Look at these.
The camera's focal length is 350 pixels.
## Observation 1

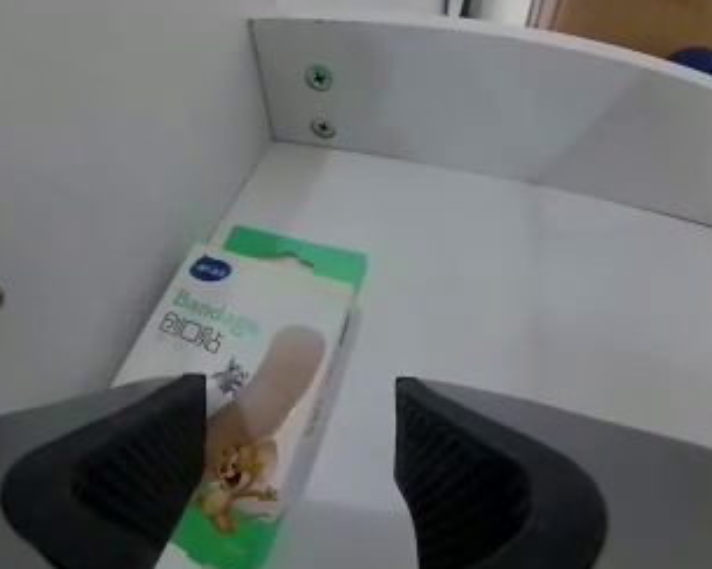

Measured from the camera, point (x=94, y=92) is 0.088 meters away.
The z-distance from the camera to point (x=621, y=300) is 0.154 meters.
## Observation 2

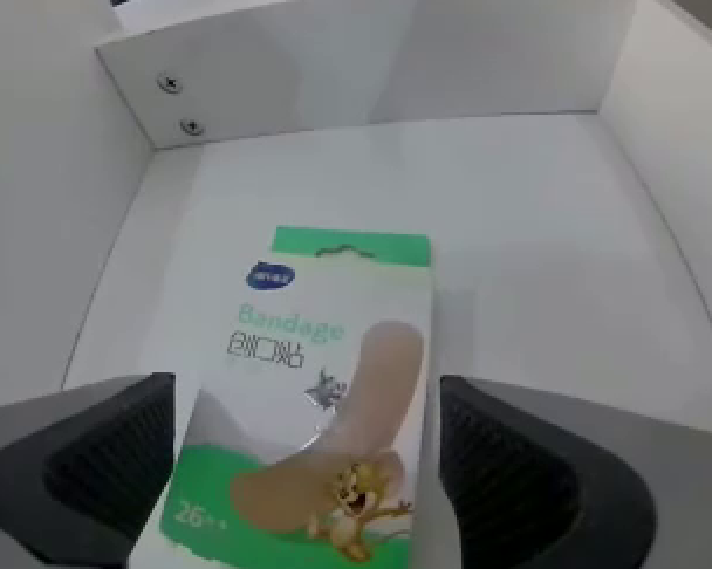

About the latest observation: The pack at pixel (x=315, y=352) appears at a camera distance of 0.095 meters.
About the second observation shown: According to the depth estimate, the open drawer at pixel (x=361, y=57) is 0.151 meters from the camera.
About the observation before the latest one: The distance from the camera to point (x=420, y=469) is 0.091 meters.
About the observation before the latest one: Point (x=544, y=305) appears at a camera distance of 0.157 meters.
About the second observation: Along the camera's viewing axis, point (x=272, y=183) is 0.184 meters out.
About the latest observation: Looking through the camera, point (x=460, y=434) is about 0.082 meters away.
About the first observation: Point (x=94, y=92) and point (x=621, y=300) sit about 0.235 meters from each other.
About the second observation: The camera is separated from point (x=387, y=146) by 0.183 meters.
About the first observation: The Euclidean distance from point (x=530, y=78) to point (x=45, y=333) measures 0.217 meters.
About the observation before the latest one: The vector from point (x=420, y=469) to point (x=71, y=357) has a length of 0.129 meters.
